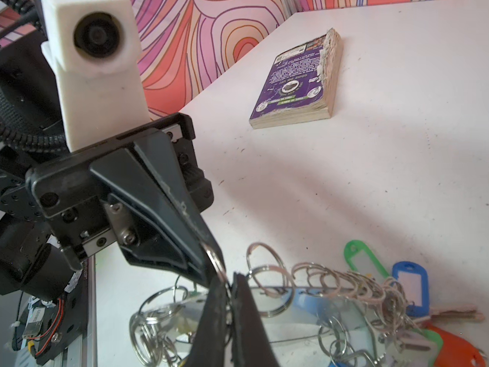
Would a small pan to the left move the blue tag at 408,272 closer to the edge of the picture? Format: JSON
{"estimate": "yes"}
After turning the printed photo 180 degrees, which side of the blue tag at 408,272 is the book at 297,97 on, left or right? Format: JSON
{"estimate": "right"}
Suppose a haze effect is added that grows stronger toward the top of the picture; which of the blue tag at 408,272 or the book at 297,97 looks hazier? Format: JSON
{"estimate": "the book"}
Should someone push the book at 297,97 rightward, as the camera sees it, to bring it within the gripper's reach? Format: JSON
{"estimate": "no"}
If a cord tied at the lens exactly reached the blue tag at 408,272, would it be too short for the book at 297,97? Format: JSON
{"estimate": "yes"}
